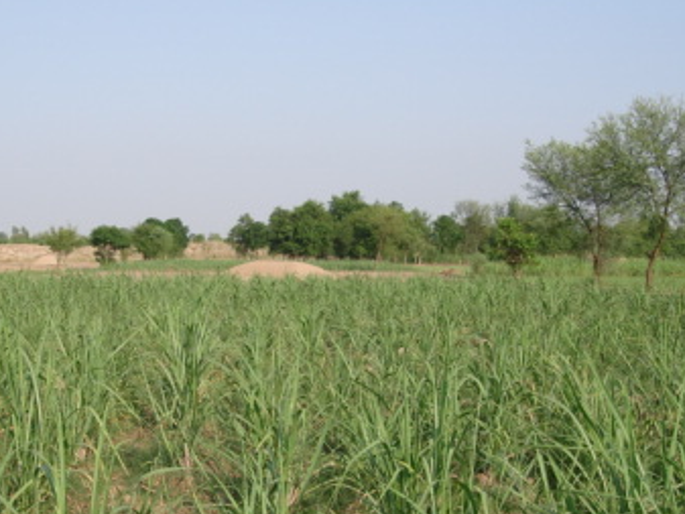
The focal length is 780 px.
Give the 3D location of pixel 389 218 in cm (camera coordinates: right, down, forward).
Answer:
(349, -282, 6123)

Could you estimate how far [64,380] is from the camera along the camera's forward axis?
3.58m

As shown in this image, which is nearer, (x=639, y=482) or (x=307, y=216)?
(x=639, y=482)

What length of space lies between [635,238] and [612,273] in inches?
131

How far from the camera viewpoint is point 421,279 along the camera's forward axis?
12.4m

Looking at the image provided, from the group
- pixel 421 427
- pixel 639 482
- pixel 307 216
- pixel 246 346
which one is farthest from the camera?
pixel 307 216

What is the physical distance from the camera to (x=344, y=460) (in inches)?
124

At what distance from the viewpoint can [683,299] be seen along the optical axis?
8823 mm

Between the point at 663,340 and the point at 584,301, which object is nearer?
the point at 663,340

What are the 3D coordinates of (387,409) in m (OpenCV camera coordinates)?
(0.23, 0.79, 3.97)

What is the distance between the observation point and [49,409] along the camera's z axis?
9.92ft

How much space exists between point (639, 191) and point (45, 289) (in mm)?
21221

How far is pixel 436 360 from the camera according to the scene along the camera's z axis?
4.52 metres

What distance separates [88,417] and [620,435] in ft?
6.55

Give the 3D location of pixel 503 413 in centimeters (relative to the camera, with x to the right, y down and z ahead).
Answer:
(67, 66, 326)

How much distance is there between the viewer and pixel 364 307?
8.18 m

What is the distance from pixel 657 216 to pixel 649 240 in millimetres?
3604

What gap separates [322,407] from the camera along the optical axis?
352cm

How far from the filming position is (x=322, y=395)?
4.03 metres

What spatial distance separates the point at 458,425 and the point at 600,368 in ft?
7.58

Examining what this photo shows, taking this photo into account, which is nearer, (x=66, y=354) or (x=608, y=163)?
(x=66, y=354)

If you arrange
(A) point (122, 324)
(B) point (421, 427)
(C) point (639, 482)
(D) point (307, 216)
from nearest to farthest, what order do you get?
1. (C) point (639, 482)
2. (B) point (421, 427)
3. (A) point (122, 324)
4. (D) point (307, 216)

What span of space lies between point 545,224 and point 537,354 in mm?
25650
